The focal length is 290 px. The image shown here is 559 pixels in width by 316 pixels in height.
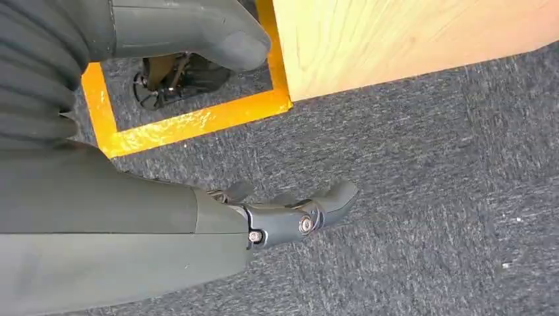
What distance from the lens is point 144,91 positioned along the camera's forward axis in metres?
0.619

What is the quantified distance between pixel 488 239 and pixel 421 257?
0.462 feet

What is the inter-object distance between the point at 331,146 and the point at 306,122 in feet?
0.237

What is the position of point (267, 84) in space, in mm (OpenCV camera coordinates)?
(-27, -159, 602)

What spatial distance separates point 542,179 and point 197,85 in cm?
72.7

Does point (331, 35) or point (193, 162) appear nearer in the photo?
point (331, 35)

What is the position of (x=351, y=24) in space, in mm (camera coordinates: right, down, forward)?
(65, -123, 255)

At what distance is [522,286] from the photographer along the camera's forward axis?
585mm

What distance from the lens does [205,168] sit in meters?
0.619

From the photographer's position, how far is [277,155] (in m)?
0.606

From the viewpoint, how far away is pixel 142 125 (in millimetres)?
625

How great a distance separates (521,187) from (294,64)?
55.3 centimetres

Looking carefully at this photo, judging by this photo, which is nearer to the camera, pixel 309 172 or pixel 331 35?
pixel 331 35

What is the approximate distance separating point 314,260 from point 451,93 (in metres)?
0.448

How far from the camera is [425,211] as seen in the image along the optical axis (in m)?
0.590

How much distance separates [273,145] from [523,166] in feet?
1.672

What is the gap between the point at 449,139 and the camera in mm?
578

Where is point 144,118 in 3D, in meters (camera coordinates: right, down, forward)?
(-0.297, -0.091, 0.624)

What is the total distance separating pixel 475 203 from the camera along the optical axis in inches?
22.90

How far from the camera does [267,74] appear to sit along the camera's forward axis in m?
0.601

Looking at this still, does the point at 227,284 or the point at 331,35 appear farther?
the point at 227,284
